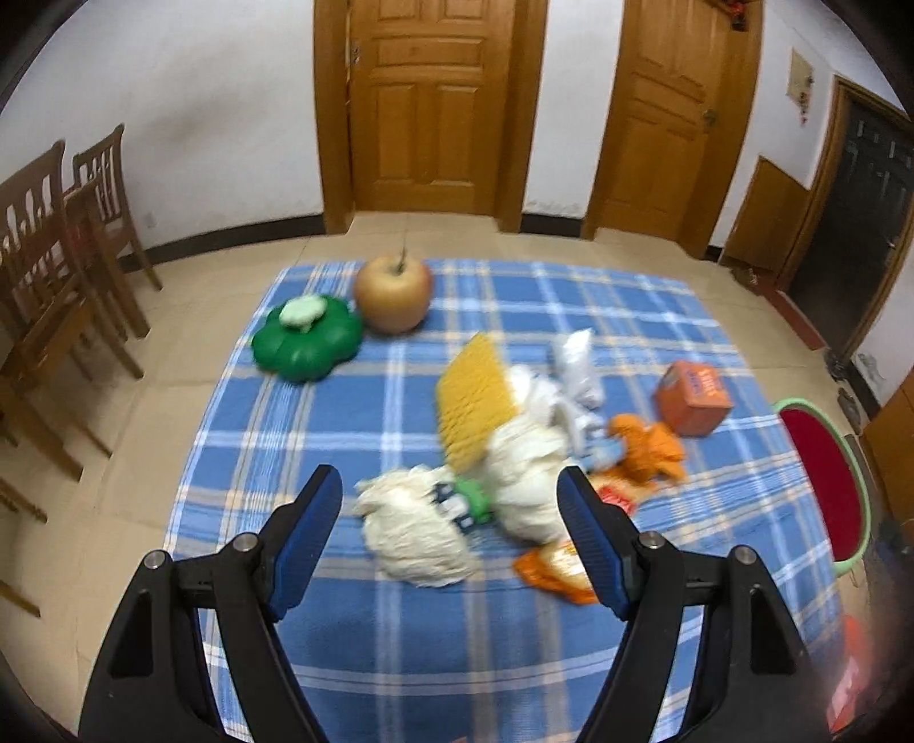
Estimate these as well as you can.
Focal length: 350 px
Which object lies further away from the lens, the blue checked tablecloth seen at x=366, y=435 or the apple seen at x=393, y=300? The apple
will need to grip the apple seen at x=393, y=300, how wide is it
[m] 0.066 meters
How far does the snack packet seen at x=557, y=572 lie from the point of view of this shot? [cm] 15.6 centimeters
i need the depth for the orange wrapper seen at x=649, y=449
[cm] 19.9 centimeters
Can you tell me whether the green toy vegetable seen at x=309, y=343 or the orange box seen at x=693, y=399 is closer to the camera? The orange box
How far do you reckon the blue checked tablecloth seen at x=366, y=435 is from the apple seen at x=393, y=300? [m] 0.106 meters
